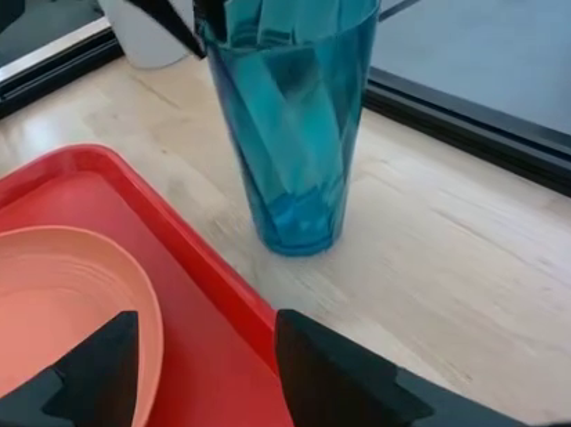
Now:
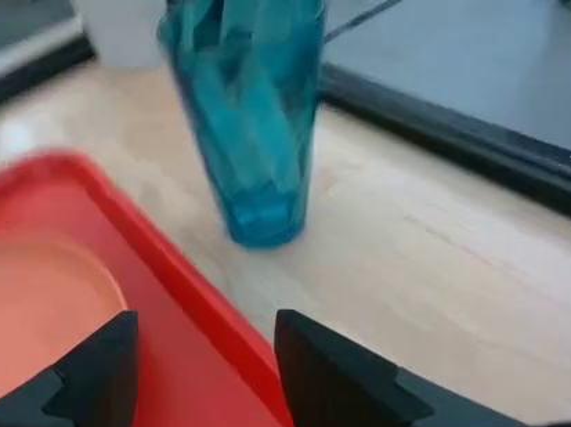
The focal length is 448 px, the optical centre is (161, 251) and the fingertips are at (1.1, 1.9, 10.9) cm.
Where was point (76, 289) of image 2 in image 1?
[103, 279]
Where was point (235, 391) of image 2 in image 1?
[260, 379]
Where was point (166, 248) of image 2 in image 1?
[191, 237]
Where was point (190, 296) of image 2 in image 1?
[216, 285]
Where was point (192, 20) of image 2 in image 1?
[234, 17]
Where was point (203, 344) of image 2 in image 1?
[229, 331]
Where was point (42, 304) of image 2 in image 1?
[69, 294]
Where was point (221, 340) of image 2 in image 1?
[245, 328]
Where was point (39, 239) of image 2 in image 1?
[66, 231]
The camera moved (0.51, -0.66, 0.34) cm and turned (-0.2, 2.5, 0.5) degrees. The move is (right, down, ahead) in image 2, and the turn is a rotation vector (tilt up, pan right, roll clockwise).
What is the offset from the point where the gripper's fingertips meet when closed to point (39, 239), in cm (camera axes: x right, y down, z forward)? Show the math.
Same point in image 1: (66, 231)
Lens distortion: small
Without the rotation = (66, 231) rotated by (0.2, -2.5, -0.5) degrees = (45, 230)
Parallax in y = 230 - 239 = -9 px, too small to triangulate
Estimated depth ≈ 34.4 cm
Right of the camera = (x - centre x) · depth / focal length = (39 - 161) · 34.4 / 448 = -9.4 cm
Down from the camera = (y - centre y) · depth / focal length = (239 - 251) · 34.4 / 448 = -0.9 cm
From the fingertips = (right, down, depth) - fingertips = (-9.4, -0.9, 34.4) - (1.1, 1.9, 10.9) = (-10.5, -2.8, 23.5) cm
Is that point where the fingertips would close? no
